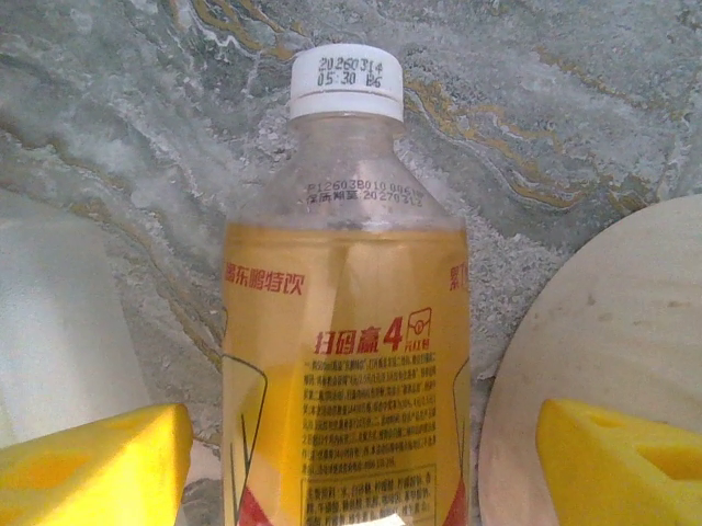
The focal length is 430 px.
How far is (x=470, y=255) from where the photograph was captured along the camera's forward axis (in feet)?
0.537

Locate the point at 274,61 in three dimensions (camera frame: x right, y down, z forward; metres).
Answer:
(-0.027, -0.067, 0.142)

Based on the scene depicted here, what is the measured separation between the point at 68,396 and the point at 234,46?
4.91 inches

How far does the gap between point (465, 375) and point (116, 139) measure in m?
0.125

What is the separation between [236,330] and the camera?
98mm

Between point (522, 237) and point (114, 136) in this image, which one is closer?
point (114, 136)

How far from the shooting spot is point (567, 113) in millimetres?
169

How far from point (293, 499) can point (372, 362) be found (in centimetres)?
3.3

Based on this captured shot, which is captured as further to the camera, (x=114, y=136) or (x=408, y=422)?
(x=114, y=136)

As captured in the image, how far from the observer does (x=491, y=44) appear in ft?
0.522

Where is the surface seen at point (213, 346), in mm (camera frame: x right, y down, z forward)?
(-48, 28, 145)

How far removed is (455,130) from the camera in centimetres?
15.9

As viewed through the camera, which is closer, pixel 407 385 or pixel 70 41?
pixel 407 385

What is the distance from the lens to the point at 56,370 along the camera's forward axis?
135 millimetres

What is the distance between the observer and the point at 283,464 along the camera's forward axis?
0.294 ft

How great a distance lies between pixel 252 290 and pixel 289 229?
1.6cm

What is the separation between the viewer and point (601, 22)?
169mm
